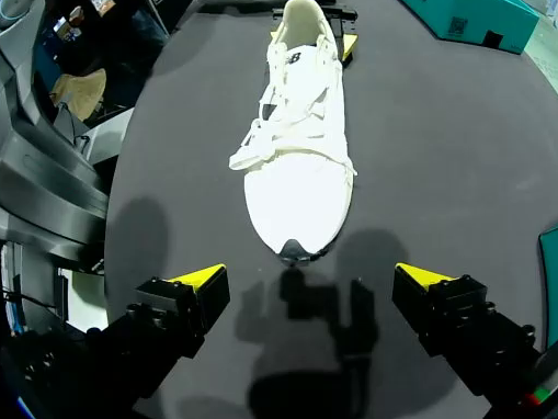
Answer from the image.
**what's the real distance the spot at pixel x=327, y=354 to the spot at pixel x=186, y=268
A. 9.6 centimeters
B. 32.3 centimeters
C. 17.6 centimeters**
C. 17.6 centimeters

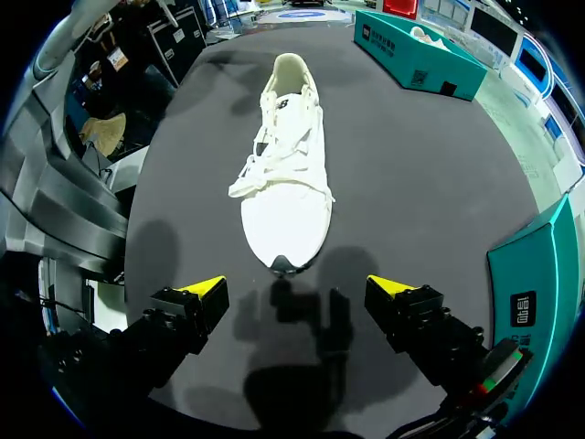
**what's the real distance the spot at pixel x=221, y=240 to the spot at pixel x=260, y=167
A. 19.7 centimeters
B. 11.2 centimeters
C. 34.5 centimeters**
B. 11.2 centimeters

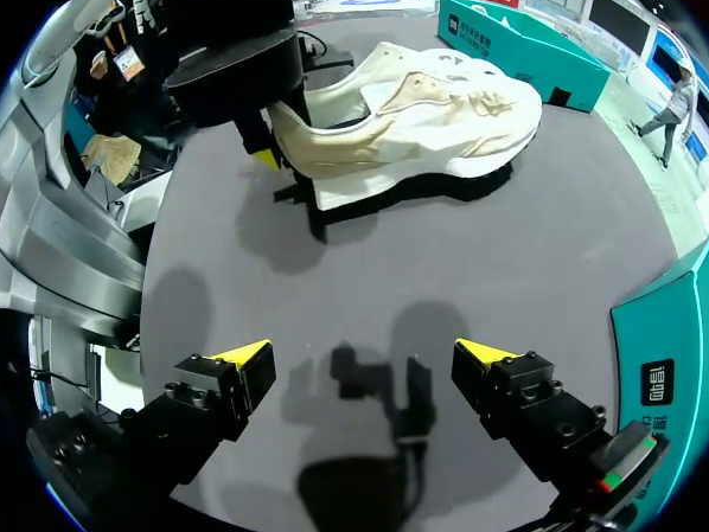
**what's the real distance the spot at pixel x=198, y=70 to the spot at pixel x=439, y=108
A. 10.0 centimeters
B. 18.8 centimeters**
B. 18.8 centimeters

